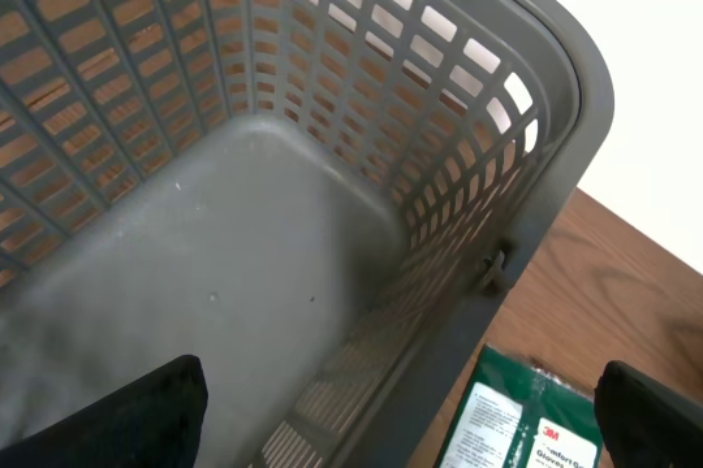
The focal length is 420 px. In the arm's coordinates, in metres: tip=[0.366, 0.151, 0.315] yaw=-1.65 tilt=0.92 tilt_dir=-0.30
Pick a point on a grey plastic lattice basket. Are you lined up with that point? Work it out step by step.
Grey plastic lattice basket: at (380, 128)
Where the gripper would land, going straight down: (300, 414)
Error right in the picture: about 0.039 m
Error up in the picture: about 0.241 m
Picture right, in the arm's axes = (cos(yaw), sin(yaw)) = (cos(-1.65), sin(-1.65)) = (-0.079, -0.997)
Picture up, in the arm's axes = (-sin(yaw), cos(yaw)) = (0.997, -0.079)
Move = error right * picture right + error up * picture up = 0.039 * (-0.079, -0.997) + 0.241 * (0.997, -0.079) = (0.237, -0.058) m
New position = tip + move = (0.366, 0.151) + (0.237, -0.058) = (0.603, 0.093) m
Distance to move = sqrt(0.237^2 + (-0.058)^2) = 0.244 m
Lined up (within 0.02 m)? 0.244 >= 0.02, so no
